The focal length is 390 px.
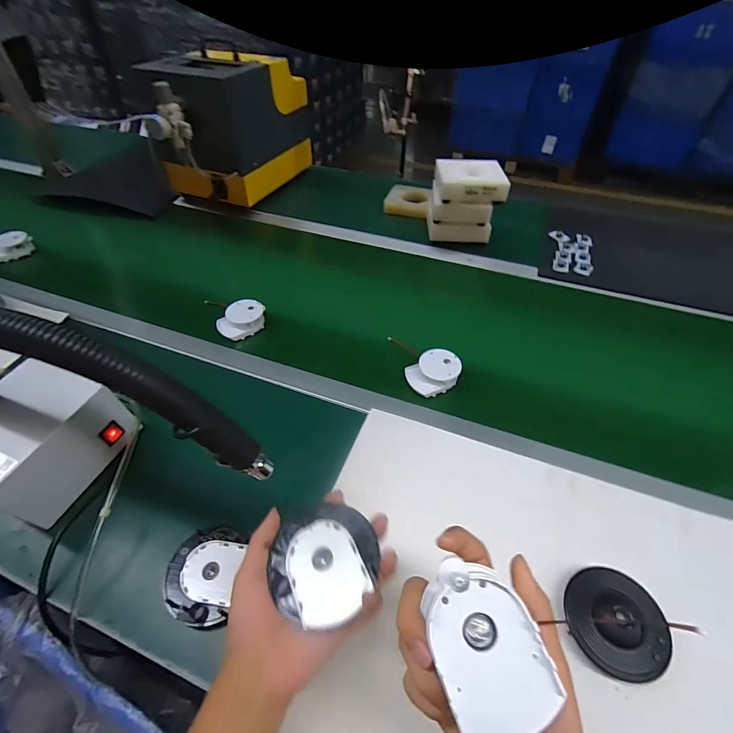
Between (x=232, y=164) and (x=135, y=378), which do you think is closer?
(x=135, y=378)

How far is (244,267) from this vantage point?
115.0 cm

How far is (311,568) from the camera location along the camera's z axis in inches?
12.96

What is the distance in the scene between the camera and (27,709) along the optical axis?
554 mm

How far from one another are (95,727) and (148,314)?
1051 mm

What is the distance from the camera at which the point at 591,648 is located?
371 mm

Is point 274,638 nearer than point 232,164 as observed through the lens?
Yes

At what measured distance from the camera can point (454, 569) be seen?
9.83 inches

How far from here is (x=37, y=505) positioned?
449 mm

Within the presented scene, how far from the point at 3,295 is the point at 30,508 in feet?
1.59

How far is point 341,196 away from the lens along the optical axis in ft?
3.48

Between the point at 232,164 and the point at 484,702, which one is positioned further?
the point at 232,164

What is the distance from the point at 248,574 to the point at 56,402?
1.317ft

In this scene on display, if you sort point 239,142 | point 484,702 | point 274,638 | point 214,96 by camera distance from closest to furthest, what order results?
point 484,702, point 274,638, point 214,96, point 239,142

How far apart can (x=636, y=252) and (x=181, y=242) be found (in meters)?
1.24

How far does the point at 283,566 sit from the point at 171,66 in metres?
1.00

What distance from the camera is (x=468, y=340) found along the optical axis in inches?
40.27

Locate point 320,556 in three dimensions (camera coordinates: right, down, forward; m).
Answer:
(-0.040, 0.163, 0.335)

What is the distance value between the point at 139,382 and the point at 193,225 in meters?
0.97

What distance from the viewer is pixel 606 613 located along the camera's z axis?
384 mm

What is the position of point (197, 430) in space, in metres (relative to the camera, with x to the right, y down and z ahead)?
(-0.134, 0.051, 0.308)

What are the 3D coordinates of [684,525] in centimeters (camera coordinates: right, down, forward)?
(37.9, 19.0, 46.4)

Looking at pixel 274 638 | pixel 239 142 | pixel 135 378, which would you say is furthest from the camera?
pixel 239 142
